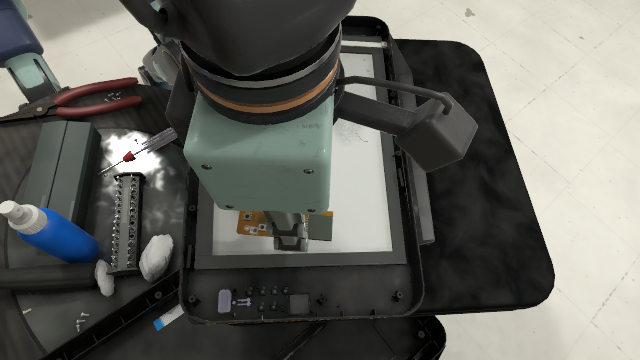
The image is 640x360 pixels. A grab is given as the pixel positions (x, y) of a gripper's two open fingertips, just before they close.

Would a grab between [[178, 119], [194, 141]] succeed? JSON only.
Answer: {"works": false, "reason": "misses"}

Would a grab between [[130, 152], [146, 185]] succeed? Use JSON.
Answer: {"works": false, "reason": "blocked"}

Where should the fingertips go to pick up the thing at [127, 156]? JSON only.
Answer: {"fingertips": [[137, 140], [138, 170]]}

